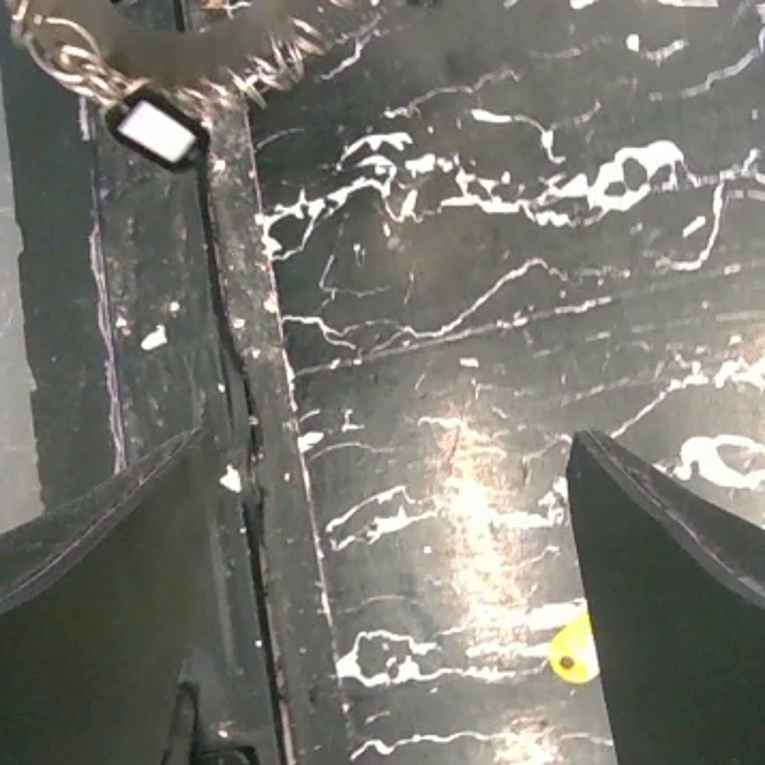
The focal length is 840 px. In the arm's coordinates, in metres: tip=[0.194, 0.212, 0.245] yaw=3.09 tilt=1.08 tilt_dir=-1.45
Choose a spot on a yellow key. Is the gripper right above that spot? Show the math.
Yellow key: pixel (573, 648)
Going straight down, the gripper lands at: (558, 479)
Gap right in the image ≈ 0.004 m
Gap up in the image ≈ -0.071 m
Image right, in the arm's axes = (cos(yaw), sin(yaw)) = (cos(3.09), sin(3.09)) = (-0.999, 0.052)
Image up, in the arm's axes = (-sin(yaw), cos(yaw)) = (-0.052, -0.999)
Move = gap right × image right + gap up × image up = 0.004 × (-0.999, 0.052) + (-0.071) × (-0.052, -0.999) = (0.000, 0.071) m
Goal = tip + move = (0.194, 0.212) + (0.000, 0.071) = (0.194, 0.283) m
Length of the move = √(0.000² + 0.071²) = 0.071 m
Lined up (within 0.02 m)? 0.071 ≥ 0.02, so no
